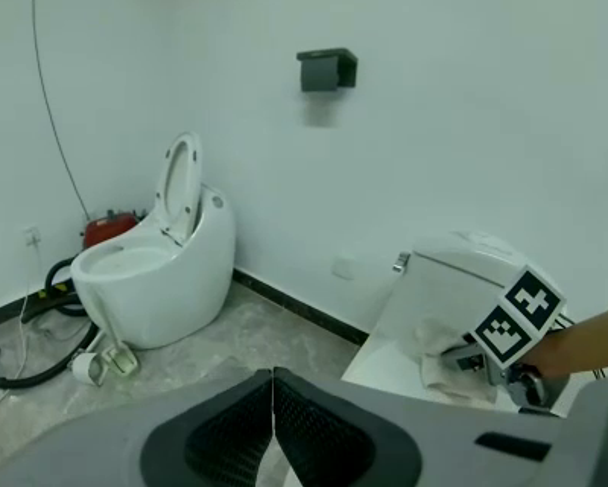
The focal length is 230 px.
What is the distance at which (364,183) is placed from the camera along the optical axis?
2.615ft

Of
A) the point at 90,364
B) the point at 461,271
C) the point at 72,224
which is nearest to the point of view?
the point at 461,271

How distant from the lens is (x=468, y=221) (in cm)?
67.3

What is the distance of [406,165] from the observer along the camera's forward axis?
0.714 m

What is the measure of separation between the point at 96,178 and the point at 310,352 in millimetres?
1421

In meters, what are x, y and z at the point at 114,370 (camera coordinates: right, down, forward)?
(-0.670, 0.465, 0.584)

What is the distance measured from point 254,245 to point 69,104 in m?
1.228

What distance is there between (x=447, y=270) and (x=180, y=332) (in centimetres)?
94.3

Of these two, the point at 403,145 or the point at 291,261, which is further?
the point at 291,261

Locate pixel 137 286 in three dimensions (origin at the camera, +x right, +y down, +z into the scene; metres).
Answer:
(-0.523, 0.136, 0.599)

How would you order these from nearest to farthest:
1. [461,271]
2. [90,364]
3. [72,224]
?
1. [461,271]
2. [90,364]
3. [72,224]

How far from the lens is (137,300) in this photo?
2.003 ft

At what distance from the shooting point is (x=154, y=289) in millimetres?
644

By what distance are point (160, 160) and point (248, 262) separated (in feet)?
2.768

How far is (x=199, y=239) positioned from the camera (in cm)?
73.7

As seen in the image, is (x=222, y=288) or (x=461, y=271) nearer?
(x=461, y=271)

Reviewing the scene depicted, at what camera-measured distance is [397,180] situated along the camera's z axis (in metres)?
0.742

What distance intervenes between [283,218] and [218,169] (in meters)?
0.452

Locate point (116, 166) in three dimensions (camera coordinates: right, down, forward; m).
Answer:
(-1.026, -0.453, 0.990)

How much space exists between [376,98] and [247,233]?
0.823 m

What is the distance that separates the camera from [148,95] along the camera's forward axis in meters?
0.992

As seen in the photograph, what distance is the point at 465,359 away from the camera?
0.289 meters

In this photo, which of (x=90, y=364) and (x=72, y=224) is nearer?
(x=90, y=364)
